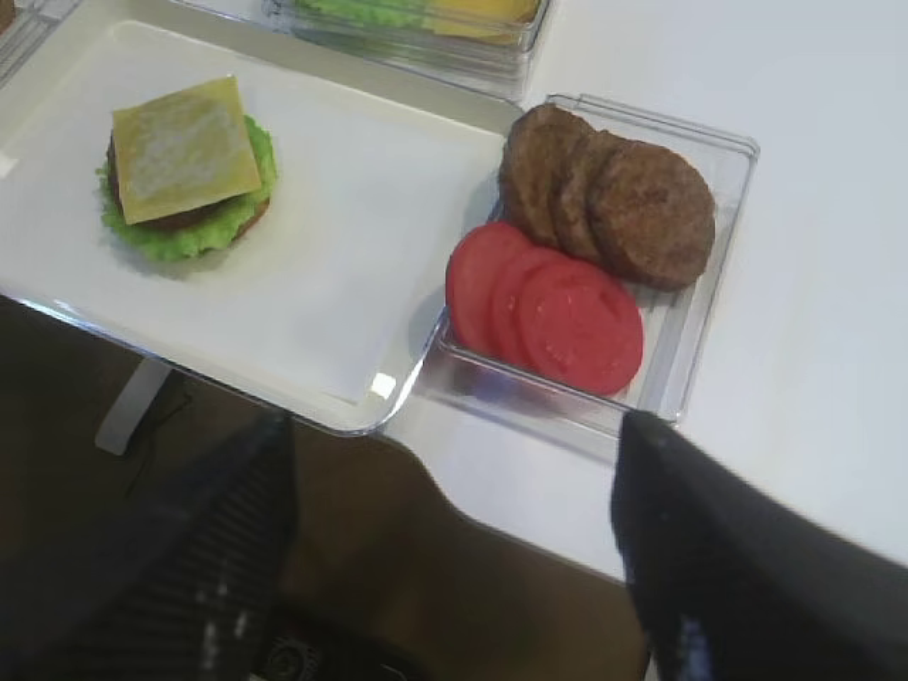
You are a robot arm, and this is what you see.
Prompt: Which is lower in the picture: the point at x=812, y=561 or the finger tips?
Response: the point at x=812, y=561

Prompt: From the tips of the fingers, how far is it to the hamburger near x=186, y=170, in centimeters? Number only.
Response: 36.5

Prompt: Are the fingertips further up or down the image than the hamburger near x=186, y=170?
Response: down

